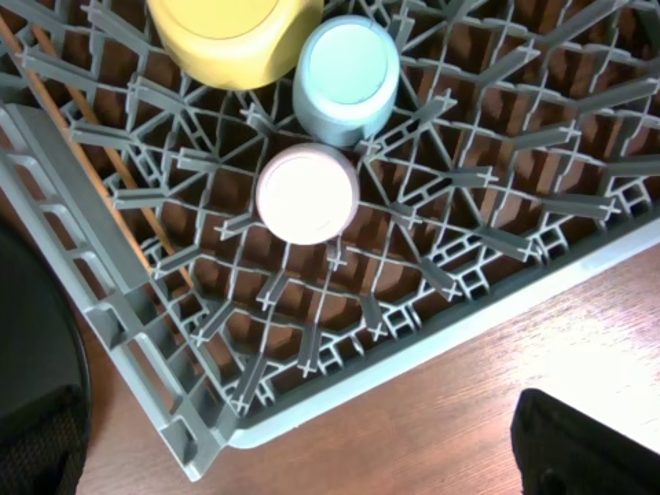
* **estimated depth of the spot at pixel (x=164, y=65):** 35.3 centimetres.
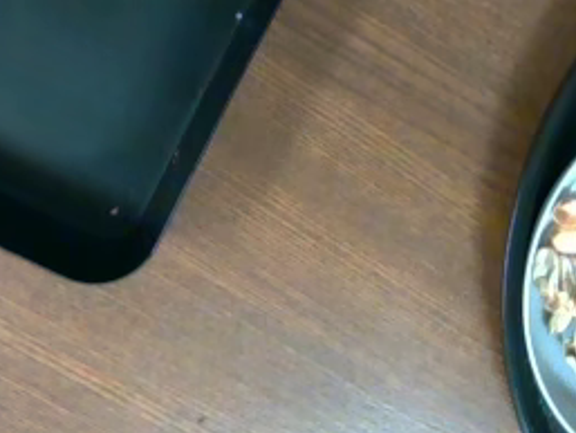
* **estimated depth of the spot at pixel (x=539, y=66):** 31.7 centimetres.
